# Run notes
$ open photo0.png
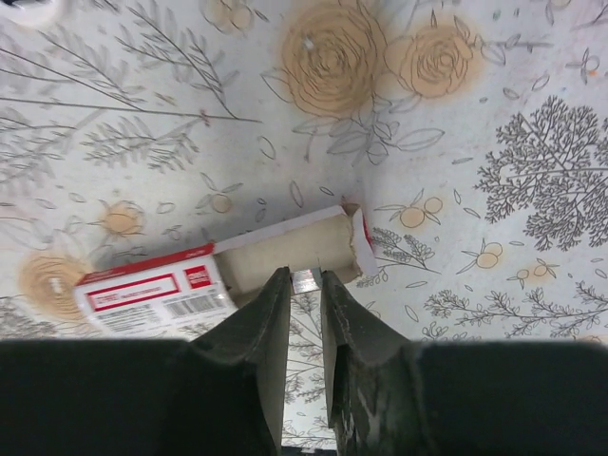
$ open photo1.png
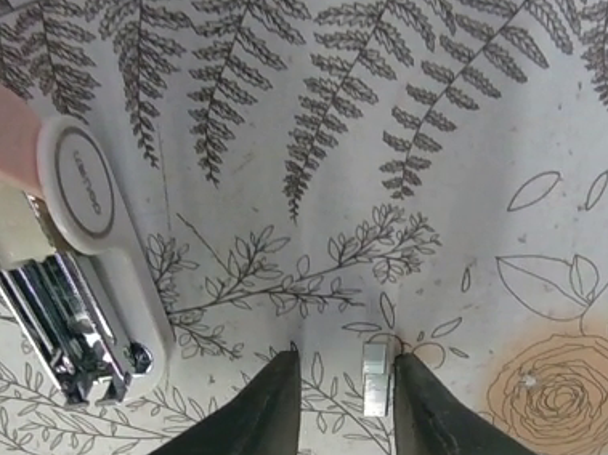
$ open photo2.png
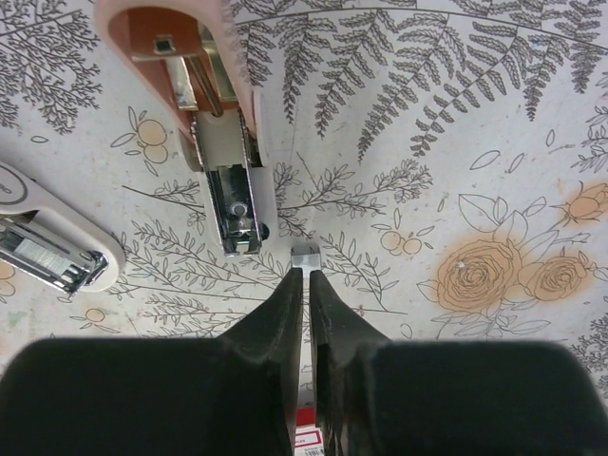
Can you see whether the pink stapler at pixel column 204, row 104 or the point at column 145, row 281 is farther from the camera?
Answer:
The point at column 145, row 281
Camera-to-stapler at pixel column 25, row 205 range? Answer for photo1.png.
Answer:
About 0.115 metres
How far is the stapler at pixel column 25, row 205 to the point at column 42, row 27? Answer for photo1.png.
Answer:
About 0.034 metres
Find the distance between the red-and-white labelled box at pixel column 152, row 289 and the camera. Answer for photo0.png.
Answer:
About 0.166 metres
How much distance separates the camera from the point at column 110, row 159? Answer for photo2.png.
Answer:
About 0.139 metres
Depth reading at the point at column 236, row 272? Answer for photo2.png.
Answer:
About 0.166 metres
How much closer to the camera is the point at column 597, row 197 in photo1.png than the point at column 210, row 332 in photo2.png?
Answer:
0.051 metres
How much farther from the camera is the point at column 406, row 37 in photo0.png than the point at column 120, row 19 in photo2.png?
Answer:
0.079 metres
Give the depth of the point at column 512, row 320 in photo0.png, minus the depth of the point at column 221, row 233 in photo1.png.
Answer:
0.067 metres
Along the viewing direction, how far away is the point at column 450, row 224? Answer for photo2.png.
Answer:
About 0.161 metres
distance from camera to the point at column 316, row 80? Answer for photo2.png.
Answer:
About 0.131 metres
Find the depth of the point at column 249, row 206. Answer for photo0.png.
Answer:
About 0.171 metres
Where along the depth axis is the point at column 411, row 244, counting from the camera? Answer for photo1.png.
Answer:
About 0.136 metres
